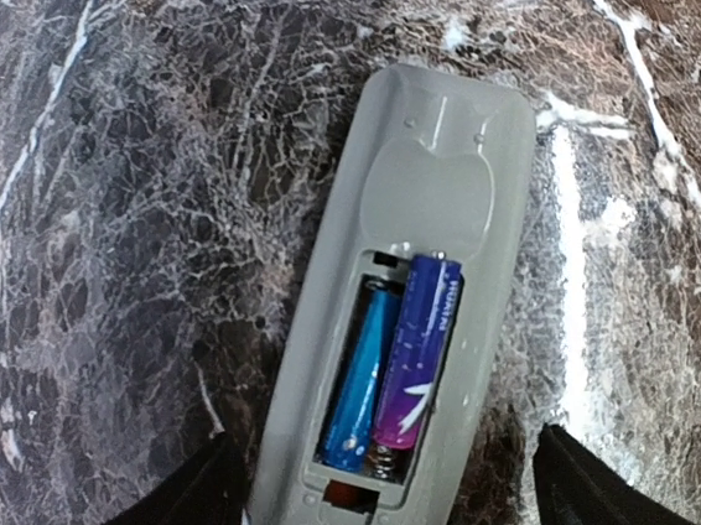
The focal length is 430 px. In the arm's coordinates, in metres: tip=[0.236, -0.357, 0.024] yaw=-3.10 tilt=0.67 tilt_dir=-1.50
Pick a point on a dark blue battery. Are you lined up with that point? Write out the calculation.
Dark blue battery: pixel (429, 311)
Spot straight below the gripper: (391, 454)
Offset right in the picture ≈ 0.008 m
Offset up in the picture ≈ 0.034 m
Picture right, in the arm's axes = (cos(yaw), sin(yaw)) = (cos(-3.10), sin(-3.10)) = (-0.999, -0.042)
Picture up, in the arm's axes = (-sin(yaw), cos(yaw)) = (0.042, -0.999)
Move = offset right · picture right + offset up · picture up = 0.008 · (-0.999, -0.042) + 0.034 · (0.042, -0.999) = (-0.007, -0.034) m
Target = tip + move = (0.236, -0.357) + (-0.007, -0.034) = (0.229, -0.391) m
Length of the move = √((-0.007)² + (-0.034)²) = 0.035 m
Lined up (within 0.02 m)? 0.035 ≥ 0.02, so no
